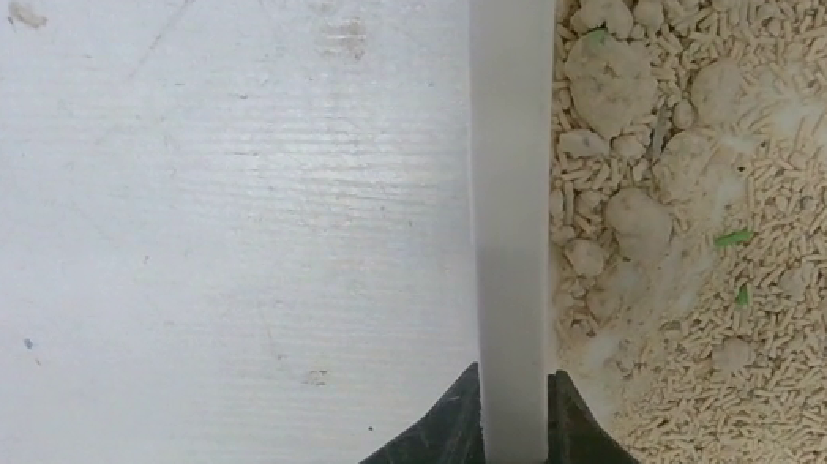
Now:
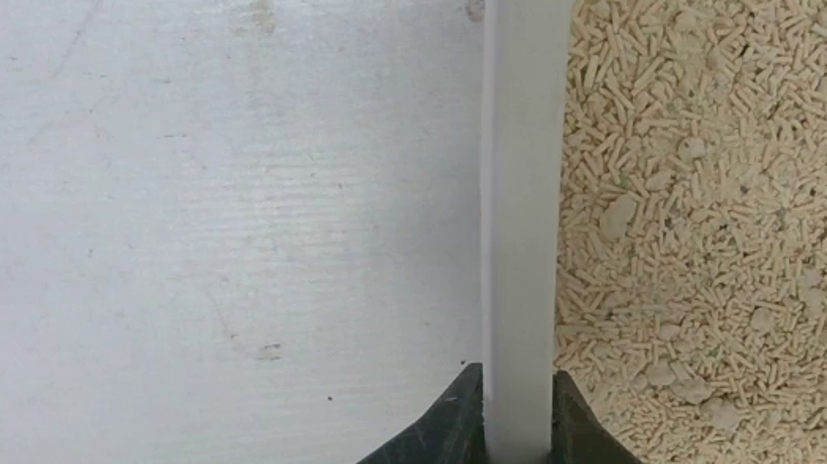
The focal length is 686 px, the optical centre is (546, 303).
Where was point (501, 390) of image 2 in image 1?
moved
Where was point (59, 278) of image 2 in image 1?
[111, 280]
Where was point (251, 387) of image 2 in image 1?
[292, 408]
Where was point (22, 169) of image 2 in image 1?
[86, 169]
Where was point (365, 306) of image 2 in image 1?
[419, 345]
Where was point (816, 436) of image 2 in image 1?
out of view
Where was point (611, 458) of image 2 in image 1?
on the gripper
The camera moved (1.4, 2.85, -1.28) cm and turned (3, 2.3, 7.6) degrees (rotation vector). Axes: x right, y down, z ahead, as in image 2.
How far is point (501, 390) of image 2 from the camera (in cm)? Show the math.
Match in image 1: it moved, so can't triangulate
Estimated depth ≈ 10.6 cm
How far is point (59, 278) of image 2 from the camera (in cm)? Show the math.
Match in image 1: (111, 280)
Lens distortion: small
With the camera's turn undone = (111, 280) rotated by (-3, -2.3, -7.6) degrees = (74, 377)
Shift in y = 377 − 278 = 99 px
Pixels from centre = 377 − 303 = 74 px
Depth = (focal length × move down − pixels from centre × move ahead) / shift = (686 × 2.85 − 74 × (-1.28)) / 99 = (1955.1 − (-94.72)) / 99 = 2049.82 / 99 = 20.7 cm
